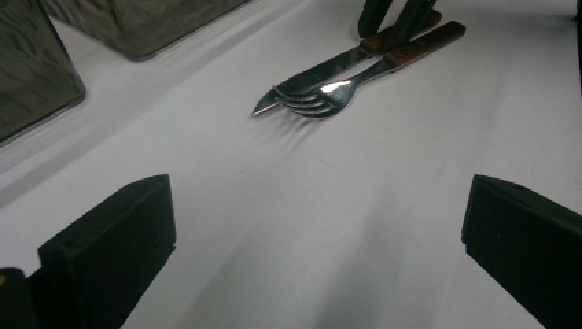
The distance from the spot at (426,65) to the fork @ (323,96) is ten centimetres.
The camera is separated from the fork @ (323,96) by nineteen centimetres.
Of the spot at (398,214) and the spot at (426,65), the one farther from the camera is the spot at (426,65).
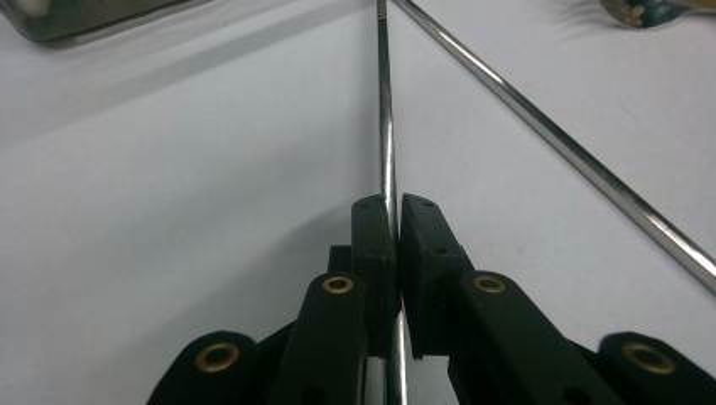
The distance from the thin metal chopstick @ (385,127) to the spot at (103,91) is ten centimetres.
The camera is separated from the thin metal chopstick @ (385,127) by fourteen centimetres.
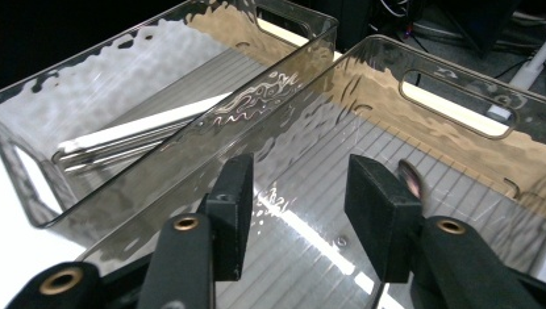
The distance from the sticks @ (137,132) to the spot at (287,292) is twenty-one centimetres.
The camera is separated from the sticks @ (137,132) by twenty-eight centimetres.
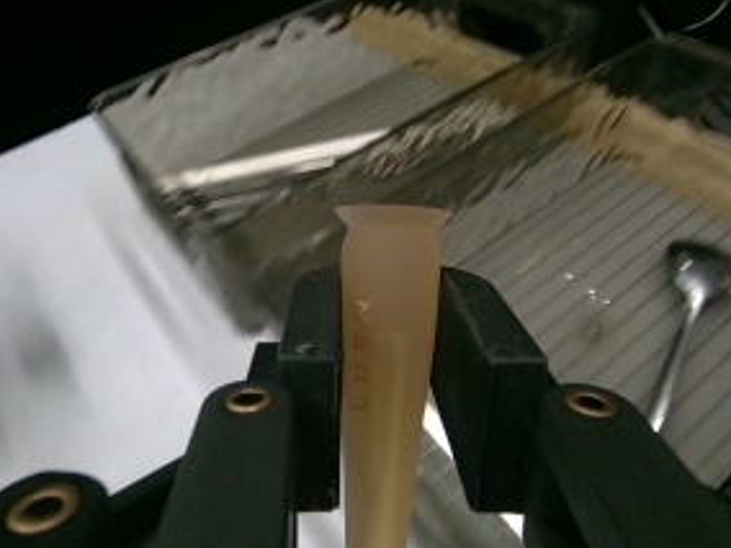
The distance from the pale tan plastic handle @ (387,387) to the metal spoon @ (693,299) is twenty-four centimetres.
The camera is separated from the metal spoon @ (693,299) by twenty-seven centimetres.
